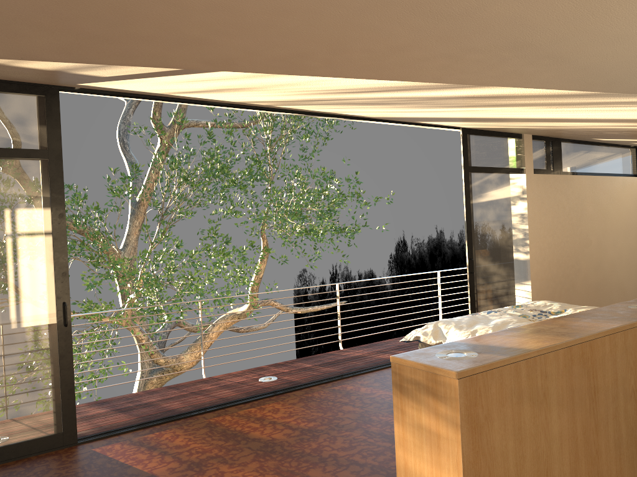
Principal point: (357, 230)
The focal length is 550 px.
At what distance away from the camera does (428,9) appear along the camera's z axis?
6.60 ft

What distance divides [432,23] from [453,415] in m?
1.44

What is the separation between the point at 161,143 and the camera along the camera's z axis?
12580mm

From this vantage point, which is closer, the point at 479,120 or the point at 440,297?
the point at 479,120

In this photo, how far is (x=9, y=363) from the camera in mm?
3591

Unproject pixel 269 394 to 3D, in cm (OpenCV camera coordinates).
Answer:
(-75, 141, 472)

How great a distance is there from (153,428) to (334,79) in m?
2.91

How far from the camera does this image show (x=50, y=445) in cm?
371

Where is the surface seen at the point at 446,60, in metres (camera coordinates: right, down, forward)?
(0.41, -0.78, 2.51)

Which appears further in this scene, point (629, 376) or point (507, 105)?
point (507, 105)

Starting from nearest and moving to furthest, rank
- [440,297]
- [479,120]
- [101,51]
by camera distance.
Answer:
[101,51]
[479,120]
[440,297]

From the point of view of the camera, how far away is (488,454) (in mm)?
1693

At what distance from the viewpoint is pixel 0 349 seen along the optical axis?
11.7 ft

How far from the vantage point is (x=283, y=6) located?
203 centimetres

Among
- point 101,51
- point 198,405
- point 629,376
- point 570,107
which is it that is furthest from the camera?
point 198,405

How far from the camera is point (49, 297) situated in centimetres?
374

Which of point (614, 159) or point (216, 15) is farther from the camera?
point (614, 159)

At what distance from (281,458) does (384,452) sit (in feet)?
2.10

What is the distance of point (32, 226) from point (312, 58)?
2410 millimetres

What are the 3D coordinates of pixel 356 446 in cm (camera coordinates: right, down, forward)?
(-1, 140, 355)

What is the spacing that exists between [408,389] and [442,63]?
1512 millimetres

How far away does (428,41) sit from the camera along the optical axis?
2305 millimetres

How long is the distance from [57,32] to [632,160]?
8.37 metres
